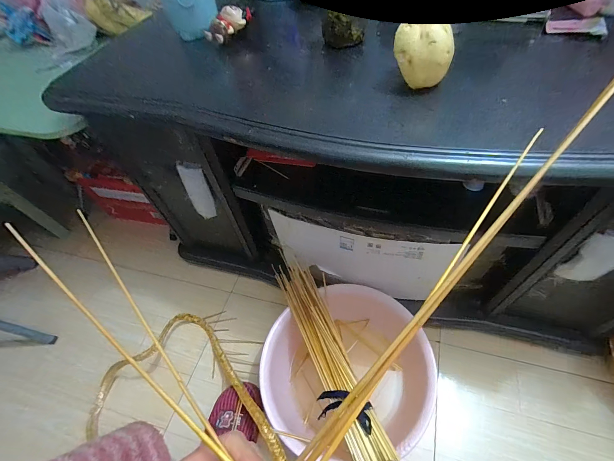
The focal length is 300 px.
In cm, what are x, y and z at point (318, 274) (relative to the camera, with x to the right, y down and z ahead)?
(3.0, 11.0, 73.3)

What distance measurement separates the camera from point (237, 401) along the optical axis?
2.110 ft

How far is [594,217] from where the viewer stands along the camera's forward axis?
0.407 m

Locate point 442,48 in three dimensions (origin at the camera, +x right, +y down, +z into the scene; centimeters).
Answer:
(17.2, -23.0, 37.6)

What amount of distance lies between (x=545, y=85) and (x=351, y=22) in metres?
0.366

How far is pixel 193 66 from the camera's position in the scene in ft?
2.088

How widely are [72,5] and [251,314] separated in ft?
2.892

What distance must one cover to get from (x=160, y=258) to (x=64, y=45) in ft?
1.913

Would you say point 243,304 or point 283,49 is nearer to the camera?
point 283,49

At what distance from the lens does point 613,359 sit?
1.992 ft

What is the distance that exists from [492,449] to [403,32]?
2.636 ft

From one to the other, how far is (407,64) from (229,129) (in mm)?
320

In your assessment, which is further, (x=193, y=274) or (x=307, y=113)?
(x=193, y=274)

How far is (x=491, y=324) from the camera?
700mm

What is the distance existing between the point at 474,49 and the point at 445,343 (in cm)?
64.5

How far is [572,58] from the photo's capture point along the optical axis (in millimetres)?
490

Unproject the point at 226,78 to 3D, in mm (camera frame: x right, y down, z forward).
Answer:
(-182, -345, 696)

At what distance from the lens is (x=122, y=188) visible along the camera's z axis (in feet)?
3.375

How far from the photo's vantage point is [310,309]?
0.638 meters

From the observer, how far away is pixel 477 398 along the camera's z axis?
66.0 cm

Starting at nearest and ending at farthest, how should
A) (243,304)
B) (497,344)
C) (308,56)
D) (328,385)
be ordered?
(328,385) → (497,344) → (308,56) → (243,304)

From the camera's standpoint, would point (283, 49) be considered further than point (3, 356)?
No

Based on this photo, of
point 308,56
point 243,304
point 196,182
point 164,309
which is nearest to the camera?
point 196,182
